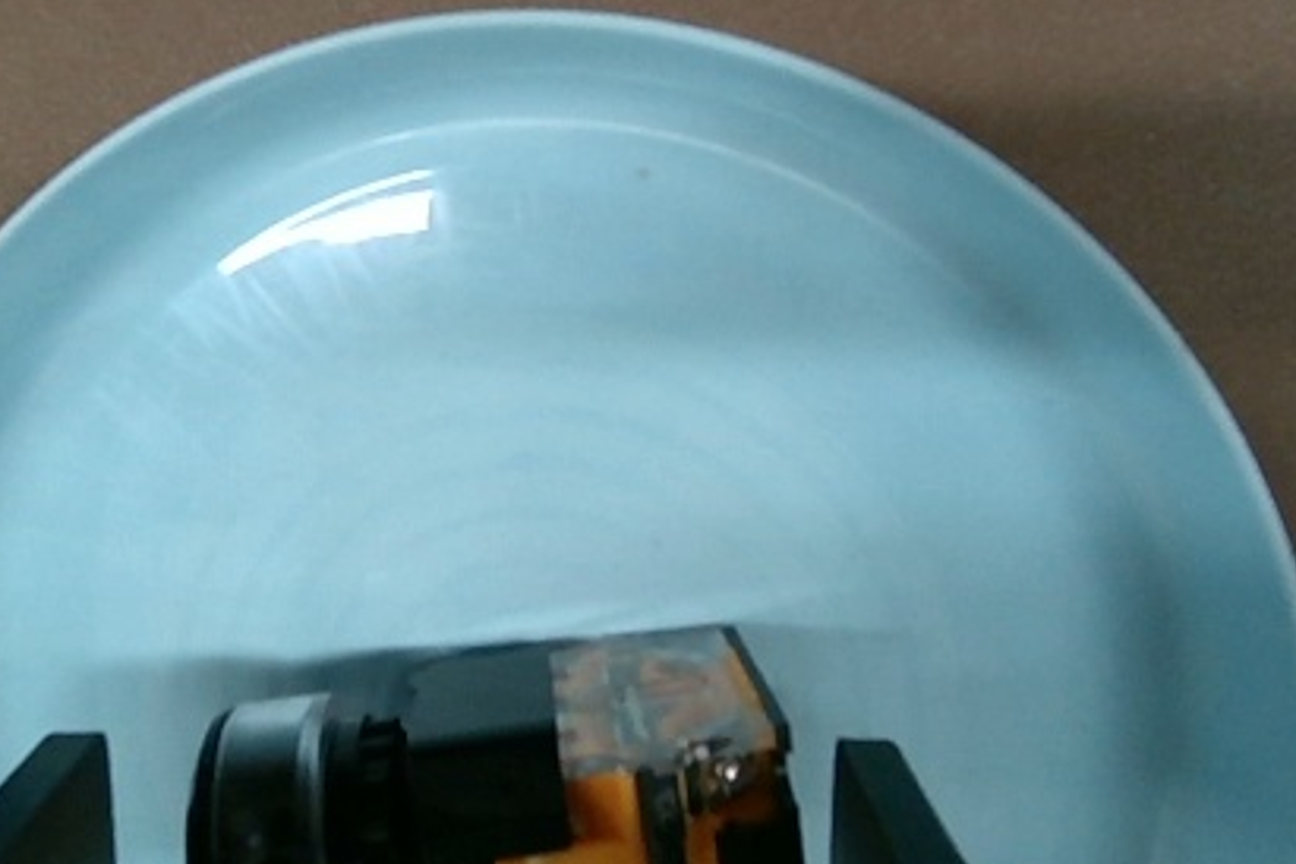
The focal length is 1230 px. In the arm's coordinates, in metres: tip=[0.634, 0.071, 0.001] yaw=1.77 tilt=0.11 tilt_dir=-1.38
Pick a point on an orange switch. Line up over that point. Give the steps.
Orange switch: pixel (506, 856)
Going straight down, the gripper lands at: (472, 806)
Offset right in the picture ≈ 0.010 m
Offset up in the picture ≈ 0.009 m (measured parallel to the ground, though from here the point appears below the landing spot)
Picture right, in the arm's axes = (cos(yaw), sin(yaw)) = (cos(1.77), sin(1.77)) = (-0.198, 0.980)
Picture up, in the arm's axes = (-sin(yaw), cos(yaw)) = (-0.980, -0.198)
Move = offset right × picture right + offset up × picture up = 0.010 × (-0.198, 0.980) + 0.009 × (-0.980, -0.198) = (-0.011, 0.008) m
Goal = tip + move = (0.634, 0.071) + (-0.011, 0.008) = (0.623, 0.079) m
Length of the move = √((-0.011)² + 0.008²) = 0.014 m
Lined up before the move (within 0.02 m)? 0.014 < 0.02, so yes
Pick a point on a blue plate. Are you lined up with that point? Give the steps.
Blue plate: pixel (480, 332)
Going straight down, the gripper lands at: (472, 806)
Offset right in the picture ≈ 0.004 m
Offset up in the picture ≈ 0.064 m
Picture right, in the arm's axes = (cos(yaw), sin(yaw)) = (cos(1.77), sin(1.77)) = (-0.198, 0.980)
Picture up, in the arm's axes = (-sin(yaw), cos(yaw)) = (-0.980, -0.198)
Move = offset right × picture right + offset up × picture up = 0.004 × (-0.198, 0.980) + 0.064 × (-0.980, -0.198) = (-0.064, -0.009) m
Goal = tip + move = (0.634, 0.071) + (-0.064, -0.009) = (0.570, 0.062) m
Length of the move = √((-0.064)² + (-0.009)²) = 0.065 m
Lined up (within 0.02 m)? 0.065 ≥ 0.02, so no
